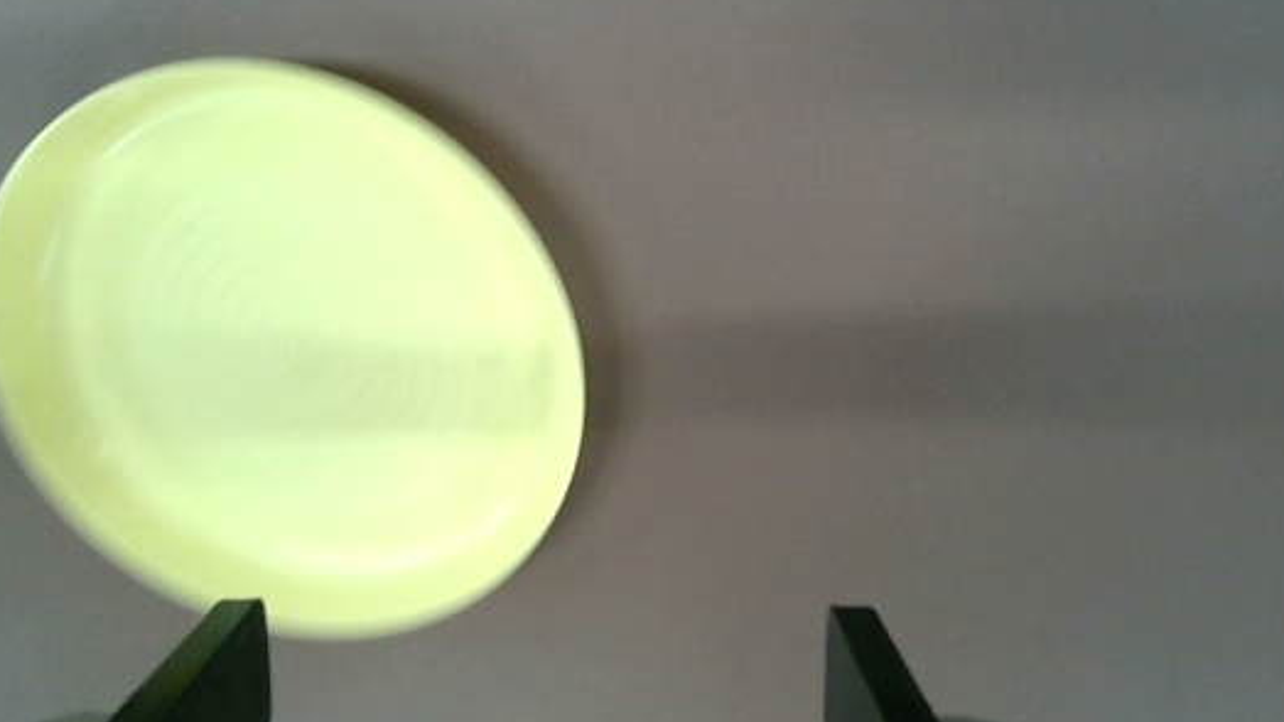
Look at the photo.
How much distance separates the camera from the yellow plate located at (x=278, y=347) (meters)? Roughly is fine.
I'd say 0.29 m.
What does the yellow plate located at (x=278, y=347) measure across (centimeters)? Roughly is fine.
Roughly 18 cm.
